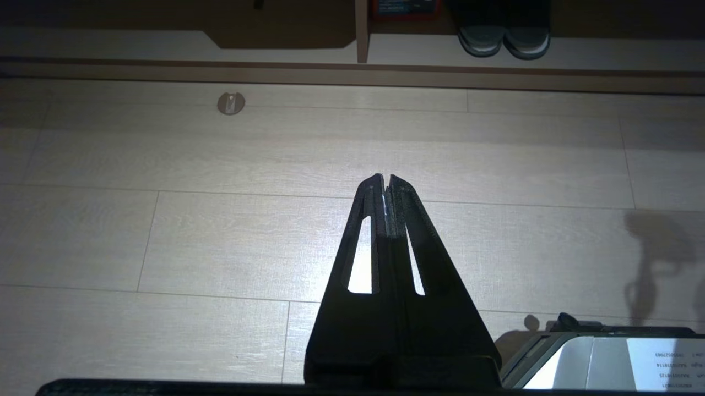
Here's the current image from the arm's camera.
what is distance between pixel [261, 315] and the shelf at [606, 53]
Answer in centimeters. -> 81.3 centimeters
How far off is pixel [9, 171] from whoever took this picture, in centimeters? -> 74.1 centimeters
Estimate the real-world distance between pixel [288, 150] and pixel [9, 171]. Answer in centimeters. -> 58.9 centimeters
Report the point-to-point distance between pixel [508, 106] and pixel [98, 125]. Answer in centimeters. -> 87.0 centimeters
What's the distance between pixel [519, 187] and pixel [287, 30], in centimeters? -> 55.7 centimeters
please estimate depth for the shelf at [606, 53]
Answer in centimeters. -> 67.7 centimeters
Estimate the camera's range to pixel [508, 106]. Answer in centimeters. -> 73.6 centimeters
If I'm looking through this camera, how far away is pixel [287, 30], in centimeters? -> 72.1 centimeters
